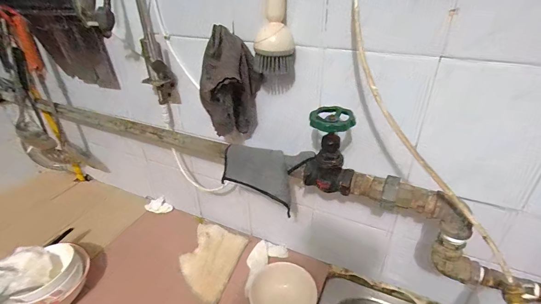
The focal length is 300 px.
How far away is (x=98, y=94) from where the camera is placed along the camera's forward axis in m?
0.859

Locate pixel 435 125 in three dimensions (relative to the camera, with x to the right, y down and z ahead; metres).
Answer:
(0.229, -0.037, 0.410)

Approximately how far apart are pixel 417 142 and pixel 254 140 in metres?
0.284

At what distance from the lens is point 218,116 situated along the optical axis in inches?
19.59

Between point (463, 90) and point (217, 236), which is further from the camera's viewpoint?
point (217, 236)

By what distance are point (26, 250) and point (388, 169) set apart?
70.3cm

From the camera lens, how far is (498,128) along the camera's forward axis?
375 mm

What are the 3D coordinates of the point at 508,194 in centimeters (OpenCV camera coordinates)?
(32.8, 5.8, 40.8)

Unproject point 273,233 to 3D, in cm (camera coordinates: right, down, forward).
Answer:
(0.7, 18.9, 68.8)

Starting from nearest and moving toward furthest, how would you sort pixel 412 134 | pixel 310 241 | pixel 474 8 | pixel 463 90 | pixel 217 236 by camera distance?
pixel 474 8
pixel 463 90
pixel 412 134
pixel 310 241
pixel 217 236

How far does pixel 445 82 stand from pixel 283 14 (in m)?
0.233

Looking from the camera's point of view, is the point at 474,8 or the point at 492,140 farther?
the point at 492,140

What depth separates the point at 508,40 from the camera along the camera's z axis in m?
0.332

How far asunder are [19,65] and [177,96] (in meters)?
0.433

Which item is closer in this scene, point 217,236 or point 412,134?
point 412,134

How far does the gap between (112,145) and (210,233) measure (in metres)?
0.448

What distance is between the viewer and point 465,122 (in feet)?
1.281

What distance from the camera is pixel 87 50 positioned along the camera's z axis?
26.36 inches

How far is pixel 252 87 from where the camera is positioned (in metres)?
0.492

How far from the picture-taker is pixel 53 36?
2.170 ft

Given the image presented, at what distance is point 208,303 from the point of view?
58.3 centimetres

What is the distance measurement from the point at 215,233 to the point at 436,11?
0.624 metres

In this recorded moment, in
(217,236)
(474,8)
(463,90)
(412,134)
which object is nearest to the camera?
(474,8)
